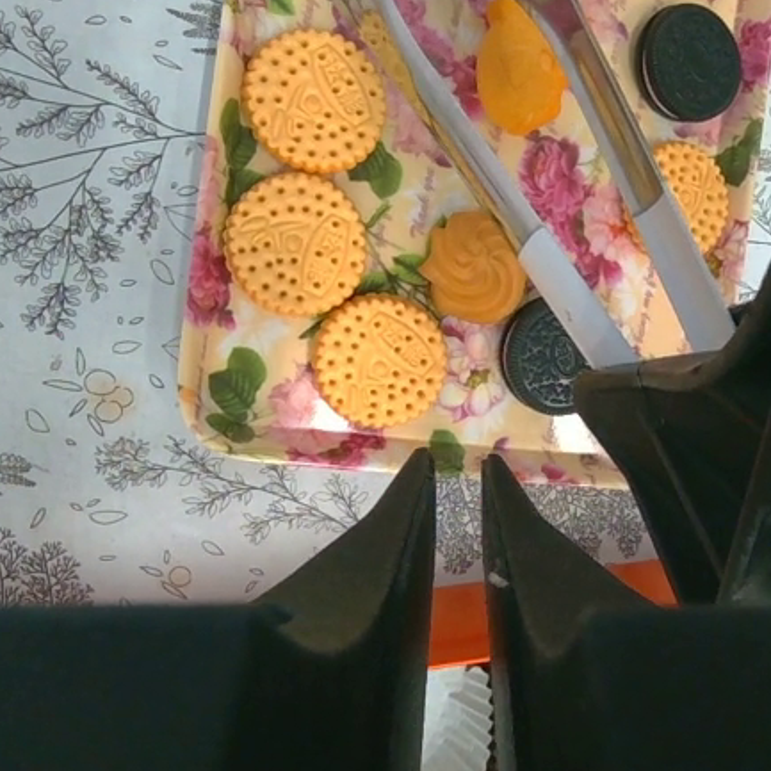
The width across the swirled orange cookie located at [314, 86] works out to 4.7cm.
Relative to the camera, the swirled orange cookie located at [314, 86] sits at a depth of 25.5cm.
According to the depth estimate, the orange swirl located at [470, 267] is 27.6cm from the camera.
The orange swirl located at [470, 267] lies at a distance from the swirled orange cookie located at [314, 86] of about 8.1cm.
